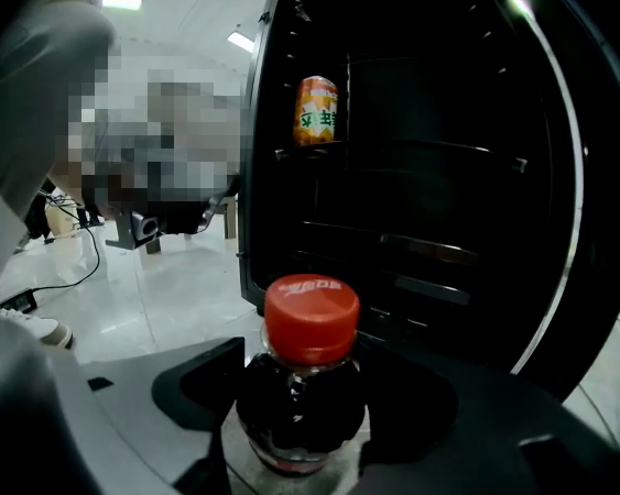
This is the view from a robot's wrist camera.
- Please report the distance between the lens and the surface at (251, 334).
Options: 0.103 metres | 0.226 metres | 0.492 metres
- 0.226 metres
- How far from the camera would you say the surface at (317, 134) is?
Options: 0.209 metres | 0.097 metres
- 0.209 metres
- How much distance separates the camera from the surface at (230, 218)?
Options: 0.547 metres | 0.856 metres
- 0.856 metres
